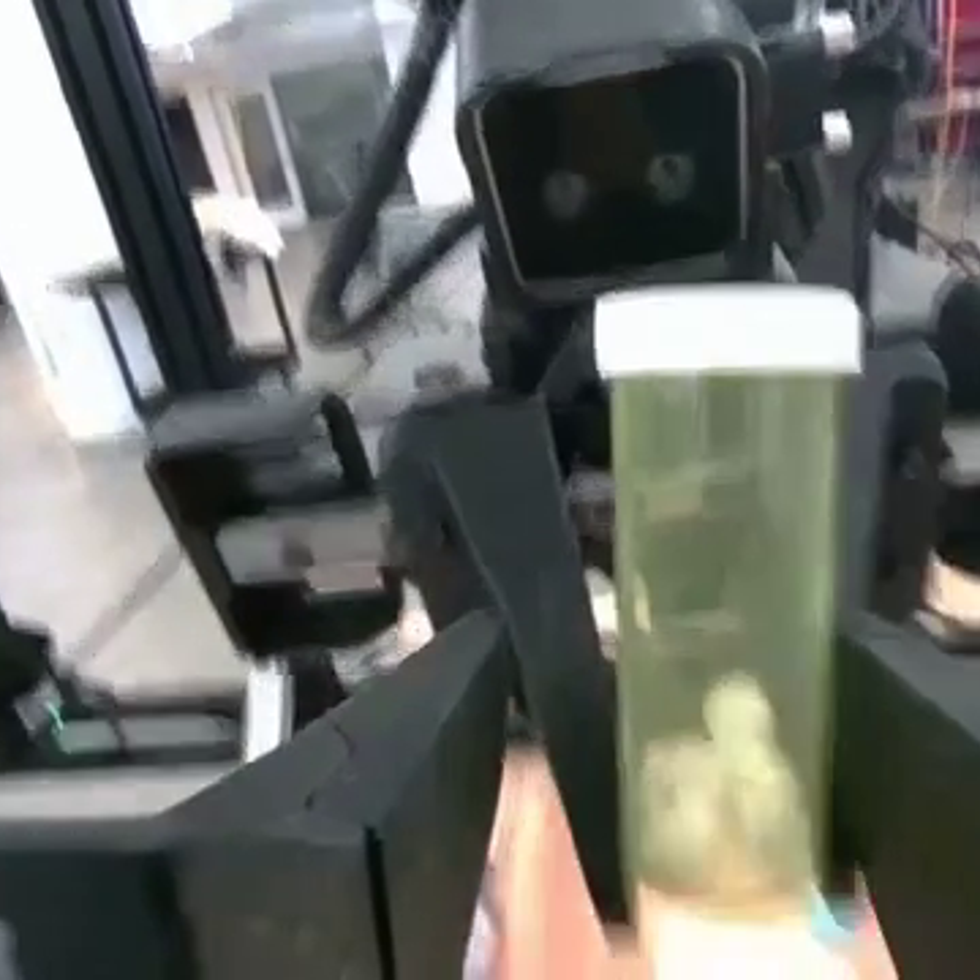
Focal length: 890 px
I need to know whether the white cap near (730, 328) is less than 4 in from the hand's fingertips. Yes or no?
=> yes
